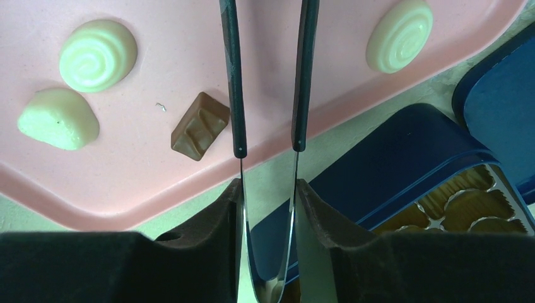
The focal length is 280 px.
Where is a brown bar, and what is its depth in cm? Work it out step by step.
Pixel: (203, 122)
Endpoints: (182, 152), (218, 101)
Size in pixels = √((218 − 182)² + (152 − 101)²) = 62 px
Real size ≈ 3.5 cm
Distance from the camera = focal length × real size / size in pixels = 280 × 3.5 / 62 = 15.8 cm
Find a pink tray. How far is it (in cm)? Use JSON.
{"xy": [103, 186], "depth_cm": 18.2}
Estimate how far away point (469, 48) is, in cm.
15.0
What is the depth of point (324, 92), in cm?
16.3
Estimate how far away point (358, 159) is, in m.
0.19
